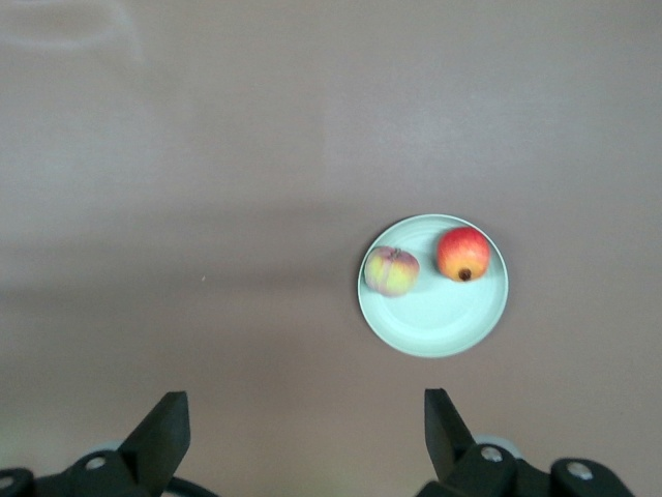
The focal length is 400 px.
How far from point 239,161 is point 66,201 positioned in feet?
1.029

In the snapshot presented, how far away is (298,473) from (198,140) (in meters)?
0.613

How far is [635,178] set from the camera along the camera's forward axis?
0.579m

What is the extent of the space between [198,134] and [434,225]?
0.398 m

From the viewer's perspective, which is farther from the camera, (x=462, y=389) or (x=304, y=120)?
(x=462, y=389)

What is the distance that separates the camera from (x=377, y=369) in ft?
2.224

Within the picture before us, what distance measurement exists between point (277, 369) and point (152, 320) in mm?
236

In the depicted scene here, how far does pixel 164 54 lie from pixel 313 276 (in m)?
0.417

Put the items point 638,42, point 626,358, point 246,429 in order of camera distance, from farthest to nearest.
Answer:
point 246,429 > point 626,358 > point 638,42

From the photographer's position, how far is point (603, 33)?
21.61 inches

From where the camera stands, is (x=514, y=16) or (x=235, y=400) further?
(x=235, y=400)

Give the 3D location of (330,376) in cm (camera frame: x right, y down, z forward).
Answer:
(-0.5, 21.7, 68.9)

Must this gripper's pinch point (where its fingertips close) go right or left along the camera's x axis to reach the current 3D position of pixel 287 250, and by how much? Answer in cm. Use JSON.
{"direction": "left", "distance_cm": 6.5}

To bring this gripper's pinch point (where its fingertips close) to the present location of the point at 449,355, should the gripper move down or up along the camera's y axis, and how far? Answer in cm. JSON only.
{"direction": "down", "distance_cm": 11.5}

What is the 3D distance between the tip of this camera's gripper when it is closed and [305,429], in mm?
609

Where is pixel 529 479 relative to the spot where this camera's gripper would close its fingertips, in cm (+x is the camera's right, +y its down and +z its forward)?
(6.0, -0.2, -6.4)

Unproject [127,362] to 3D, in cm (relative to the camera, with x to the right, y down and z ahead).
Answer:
(-37.4, 20.5, 72.2)

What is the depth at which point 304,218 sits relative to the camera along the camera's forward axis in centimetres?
64.2

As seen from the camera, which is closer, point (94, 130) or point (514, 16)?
point (514, 16)

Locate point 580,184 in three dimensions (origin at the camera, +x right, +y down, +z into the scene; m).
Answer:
(0.367, -0.097, 0.589)

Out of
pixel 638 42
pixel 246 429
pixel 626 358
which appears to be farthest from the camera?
pixel 246 429

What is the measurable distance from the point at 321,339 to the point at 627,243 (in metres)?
0.497

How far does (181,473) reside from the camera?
0.758m

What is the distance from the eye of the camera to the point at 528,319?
63.5 centimetres

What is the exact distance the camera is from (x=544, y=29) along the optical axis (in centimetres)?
55.5

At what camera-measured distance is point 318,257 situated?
2.136 ft

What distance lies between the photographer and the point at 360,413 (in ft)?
2.285
